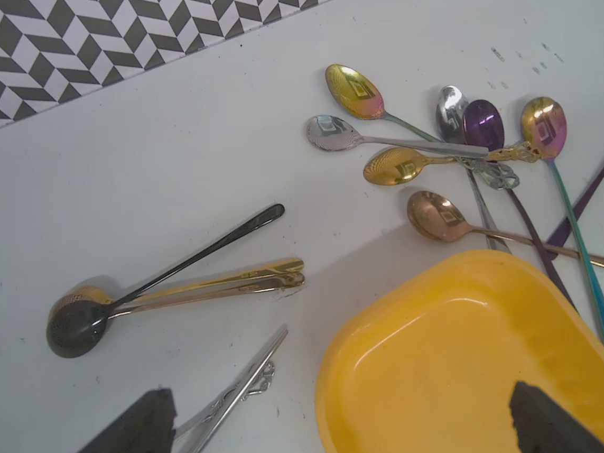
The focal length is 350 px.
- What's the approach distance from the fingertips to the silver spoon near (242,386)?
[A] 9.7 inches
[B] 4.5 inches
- B
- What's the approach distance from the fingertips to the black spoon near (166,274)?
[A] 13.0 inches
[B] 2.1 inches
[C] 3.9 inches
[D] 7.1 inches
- D
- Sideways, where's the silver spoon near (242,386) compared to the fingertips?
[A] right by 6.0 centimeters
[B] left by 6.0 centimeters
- B
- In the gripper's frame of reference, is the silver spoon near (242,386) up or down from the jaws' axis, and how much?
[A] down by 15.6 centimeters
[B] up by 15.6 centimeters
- A
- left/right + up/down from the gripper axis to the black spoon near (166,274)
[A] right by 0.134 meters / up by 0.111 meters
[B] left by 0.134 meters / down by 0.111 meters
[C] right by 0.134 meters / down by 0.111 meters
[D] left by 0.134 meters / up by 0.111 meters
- B
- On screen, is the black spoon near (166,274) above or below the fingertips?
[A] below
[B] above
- B
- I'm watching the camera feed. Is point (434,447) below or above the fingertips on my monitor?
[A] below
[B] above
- A
